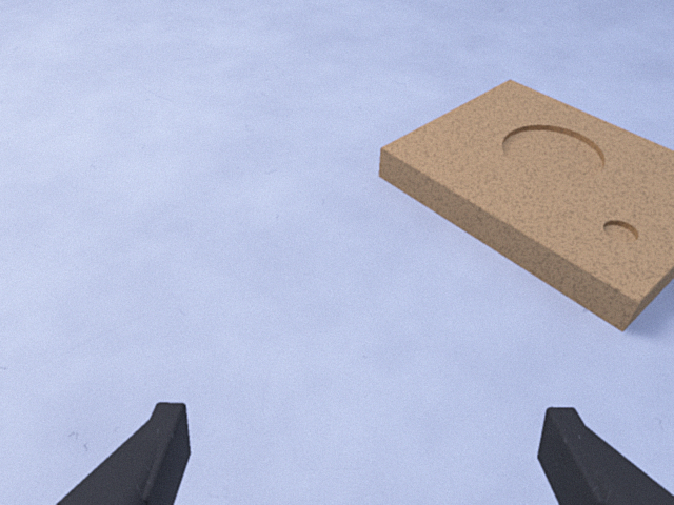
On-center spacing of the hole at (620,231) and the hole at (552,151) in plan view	61 millimeters
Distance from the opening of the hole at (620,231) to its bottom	3 millimeters
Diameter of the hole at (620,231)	14 millimeters
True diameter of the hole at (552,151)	50 millimeters
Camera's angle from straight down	46 degrees
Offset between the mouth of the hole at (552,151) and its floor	3 millimeters
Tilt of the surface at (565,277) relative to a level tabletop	90 degrees
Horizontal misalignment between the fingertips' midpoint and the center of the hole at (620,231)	155 millimeters
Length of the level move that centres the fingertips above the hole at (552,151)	194 millimeters
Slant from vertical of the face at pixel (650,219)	90 degrees
